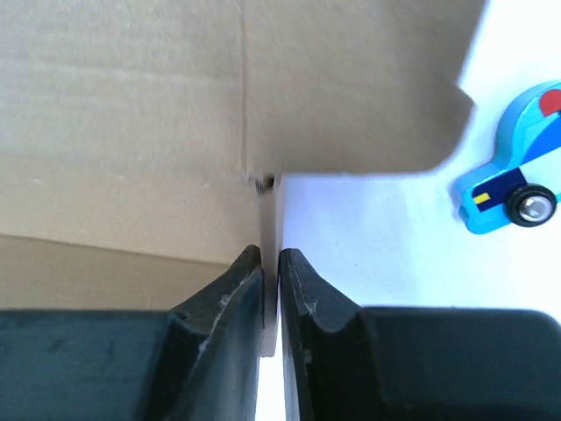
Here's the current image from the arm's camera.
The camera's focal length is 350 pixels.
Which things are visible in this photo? A cardboard box, a blue toy vehicle and dark gripper fingers.
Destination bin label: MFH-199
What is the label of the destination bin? MFH-199
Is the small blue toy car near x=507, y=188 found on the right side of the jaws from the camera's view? yes
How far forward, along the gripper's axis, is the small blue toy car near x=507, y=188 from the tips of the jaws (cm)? 0.6 centimetres
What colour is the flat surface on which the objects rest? The surface is white.
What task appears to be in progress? Gripping a cardboard box flap.
